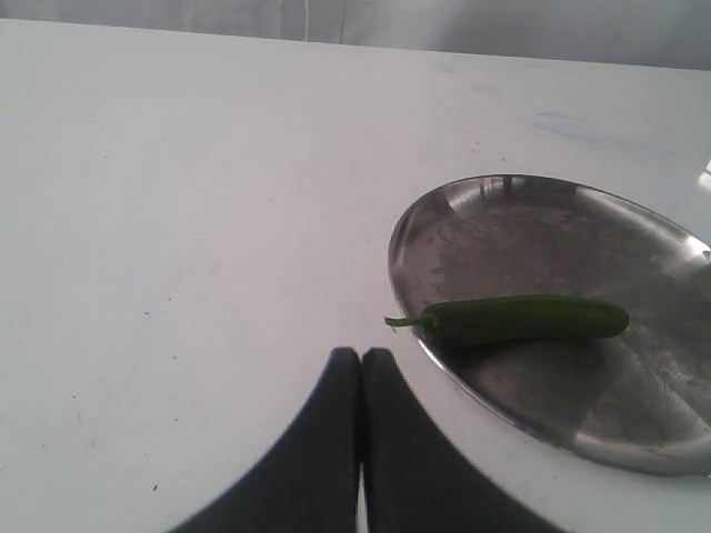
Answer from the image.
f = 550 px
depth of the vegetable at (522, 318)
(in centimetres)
30.2 cm
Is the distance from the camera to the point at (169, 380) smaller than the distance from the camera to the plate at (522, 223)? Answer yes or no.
yes
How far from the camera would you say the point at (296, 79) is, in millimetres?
585 mm
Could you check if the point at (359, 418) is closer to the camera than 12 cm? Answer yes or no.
yes
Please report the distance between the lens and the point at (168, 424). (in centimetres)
24.1 cm
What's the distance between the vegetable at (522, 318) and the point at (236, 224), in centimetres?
18.9 cm
